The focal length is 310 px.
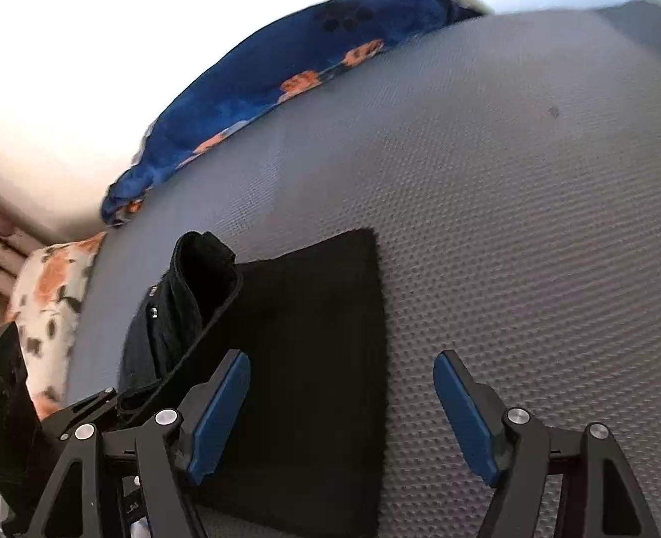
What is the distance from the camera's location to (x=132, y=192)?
553 millimetres

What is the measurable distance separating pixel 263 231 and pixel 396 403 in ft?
0.656

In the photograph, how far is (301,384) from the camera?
18.5 cm

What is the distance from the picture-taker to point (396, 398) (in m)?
0.161

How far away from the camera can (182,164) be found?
0.499 m

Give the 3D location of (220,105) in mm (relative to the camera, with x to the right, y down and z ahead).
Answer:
(-171, -250, 406)

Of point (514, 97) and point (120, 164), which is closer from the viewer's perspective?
point (514, 97)

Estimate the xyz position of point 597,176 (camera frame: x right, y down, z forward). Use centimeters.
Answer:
(18.0, -6.4, 14.4)

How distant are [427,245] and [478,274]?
4.0 centimetres

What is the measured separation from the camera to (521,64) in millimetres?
221

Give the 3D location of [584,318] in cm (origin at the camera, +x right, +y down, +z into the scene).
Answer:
(13.6, 2.6, 12.3)

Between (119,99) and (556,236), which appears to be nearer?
(556,236)

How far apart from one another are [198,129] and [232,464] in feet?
1.540

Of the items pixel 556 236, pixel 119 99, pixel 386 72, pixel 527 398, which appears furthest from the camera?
pixel 119 99

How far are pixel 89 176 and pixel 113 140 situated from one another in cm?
17.9

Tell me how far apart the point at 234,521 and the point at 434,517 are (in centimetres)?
14.1

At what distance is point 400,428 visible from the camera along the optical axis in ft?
0.500

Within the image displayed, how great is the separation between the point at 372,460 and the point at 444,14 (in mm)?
494

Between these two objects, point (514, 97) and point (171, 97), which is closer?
point (514, 97)

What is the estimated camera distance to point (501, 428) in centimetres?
6.4

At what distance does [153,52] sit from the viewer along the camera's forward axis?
0.382m

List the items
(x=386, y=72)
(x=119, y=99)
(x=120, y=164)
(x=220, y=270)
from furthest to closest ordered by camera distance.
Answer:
(x=120, y=164) → (x=119, y=99) → (x=386, y=72) → (x=220, y=270)

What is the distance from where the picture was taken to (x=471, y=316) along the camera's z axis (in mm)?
160
